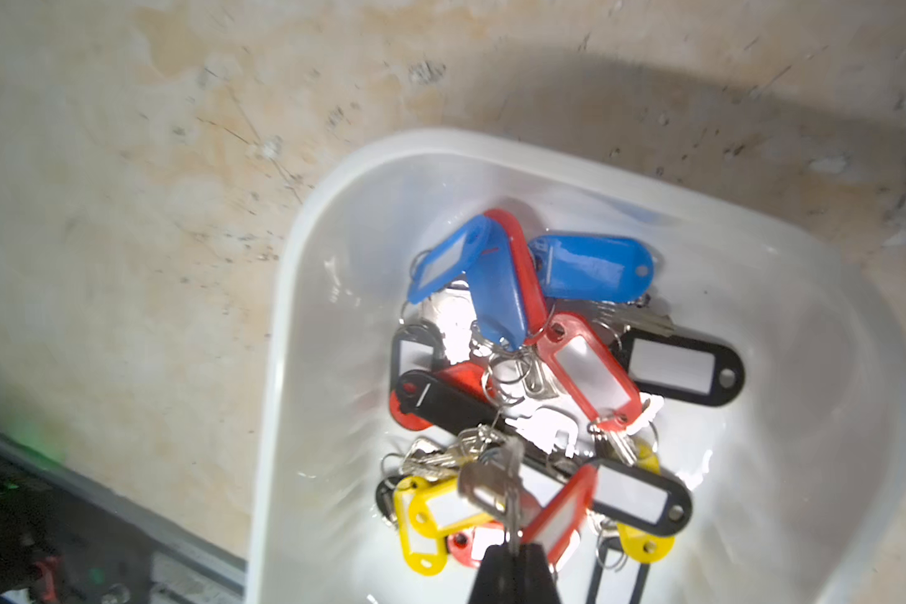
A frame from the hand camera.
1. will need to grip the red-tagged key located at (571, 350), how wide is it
Around 2.1 centimeters
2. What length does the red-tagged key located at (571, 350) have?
Around 4.7 centimeters
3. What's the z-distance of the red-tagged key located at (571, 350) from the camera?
Around 15.4 centimeters
